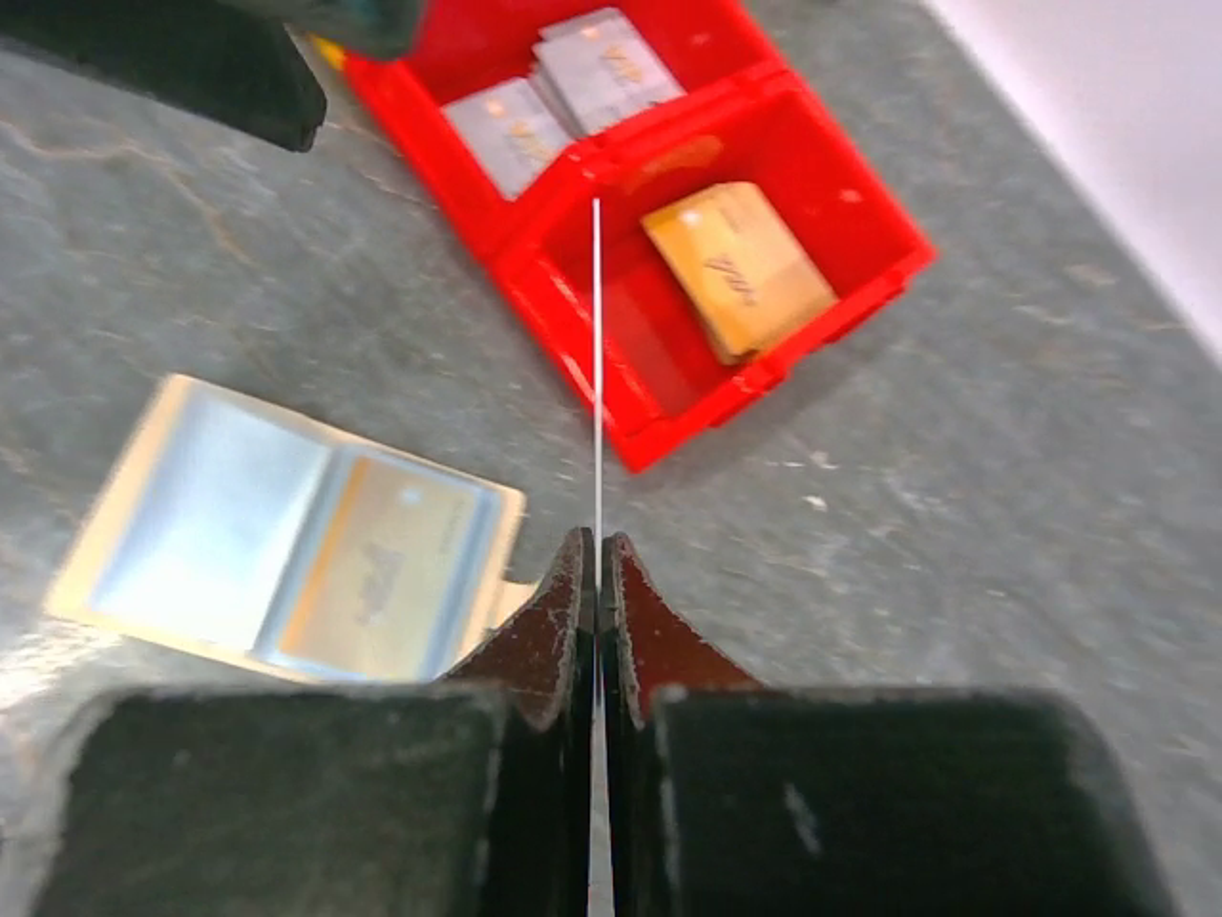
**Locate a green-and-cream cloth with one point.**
I'd need a view that shows the green-and-cream cloth, and this one doesn't.

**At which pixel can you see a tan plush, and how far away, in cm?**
I can't find the tan plush in this picture.

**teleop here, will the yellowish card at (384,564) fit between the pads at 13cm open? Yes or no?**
yes

